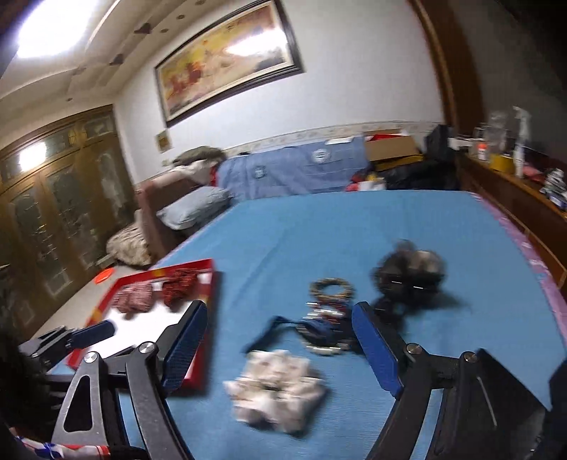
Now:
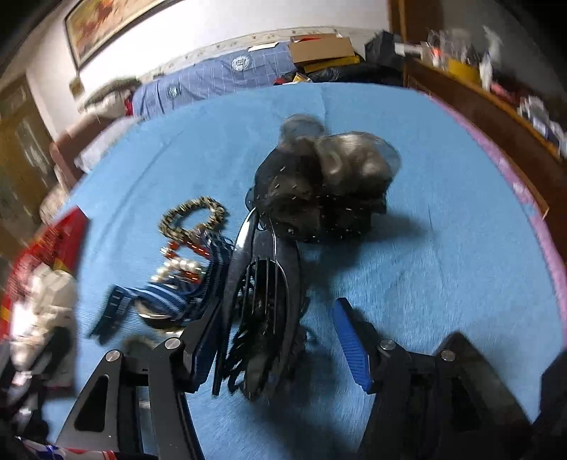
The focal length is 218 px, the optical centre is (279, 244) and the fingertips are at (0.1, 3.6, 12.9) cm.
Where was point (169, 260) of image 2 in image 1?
[317, 310]
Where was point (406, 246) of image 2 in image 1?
[451, 312]
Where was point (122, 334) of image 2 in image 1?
[273, 350]
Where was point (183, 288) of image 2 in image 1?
[328, 324]
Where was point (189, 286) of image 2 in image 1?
[331, 324]
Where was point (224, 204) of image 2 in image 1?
[351, 284]
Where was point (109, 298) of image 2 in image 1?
[272, 323]
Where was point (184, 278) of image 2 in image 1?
[328, 320]
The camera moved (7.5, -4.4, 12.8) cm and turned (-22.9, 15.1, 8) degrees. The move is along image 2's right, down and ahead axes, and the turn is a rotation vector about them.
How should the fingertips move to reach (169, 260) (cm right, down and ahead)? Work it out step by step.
In image 1: (317, 310)
Lens distortion: too large to triangulate
Depth by eye ≈ 16.1 cm
Right of the camera ≈ -8.9 cm
Down from the camera ≈ 1.3 cm
Offset = (right, down, depth) − fingertips = (-8.9, 1.3, 16.1) − (0.1, 3.6, 12.9) = (-9.0, -2.3, 3.2) cm
Between the fingers? no
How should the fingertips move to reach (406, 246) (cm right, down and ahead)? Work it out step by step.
In image 1: (451, 312)
Lens distortion: too large to triangulate
Depth by eye ≈ 14.9 cm
Right of the camera ≈ 10.0 cm
Down from the camera ≈ 0.2 cm
Offset = (right, down, depth) − fingertips = (10.0, 0.2, 14.9) − (0.1, 3.6, 12.9) = (9.9, -3.4, 2.0) cm
Between the fingers? no
